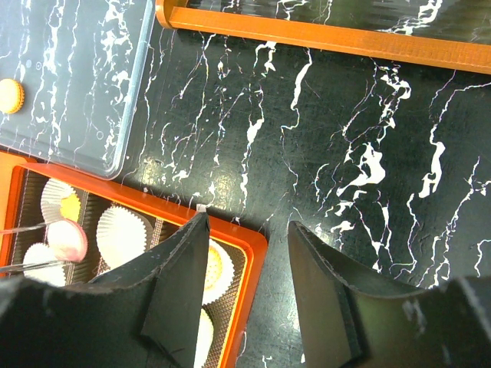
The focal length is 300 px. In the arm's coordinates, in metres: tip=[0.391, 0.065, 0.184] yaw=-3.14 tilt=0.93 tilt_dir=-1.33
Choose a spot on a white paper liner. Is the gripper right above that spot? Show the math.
White paper liner: at (38, 253)
Going straight down, the gripper lands at: (298, 209)
Offset right in the image ≈ -0.330 m
Offset up in the image ≈ -0.058 m
Image right, in the arm's axes = (cos(yaw), sin(yaw)) = (cos(-3.14), sin(-3.14)) = (-1.000, -0.002)
Image up, in the arm's axes = (-sin(yaw), cos(yaw)) = (0.002, -1.000)
Move = offset right × image right + offset up × image up = -0.330 × (-1.000, -0.002) + (-0.058) × (0.002, -1.000) = (0.330, 0.059) m
Goal = tip + move = (0.391, 0.065) + (0.330, 0.059) = (0.721, 0.124) m
Length of the move = √(0.330² + 0.059²) = 0.335 m
Lined up (within 0.02 m)? 0.335 ≥ 0.02, so no
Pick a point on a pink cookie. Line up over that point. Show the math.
Pink cookie: at (67, 238)
Going straight down, the gripper lands at: (298, 209)
Offset right in the image ≈ -0.270 m
Offset up in the image ≈ -0.035 m
Image right, in the arm's axes = (cos(yaw), sin(yaw)) = (cos(-3.14), sin(-3.14)) = (-1.000, -0.002)
Image up, in the arm's axes = (-sin(yaw), cos(yaw)) = (0.002, -1.000)
Move = offset right × image right + offset up × image up = -0.270 × (-1.000, -0.002) + (-0.035) × (0.002, -1.000) = (0.270, 0.036) m
Goal = tip + move = (0.391, 0.065) + (0.270, 0.036) = (0.661, 0.101) m
Length of the move = √(0.270² + 0.036²) = 0.272 m
Lined up to begin with (within 0.02 m)? 0.272 ≥ 0.02, so no
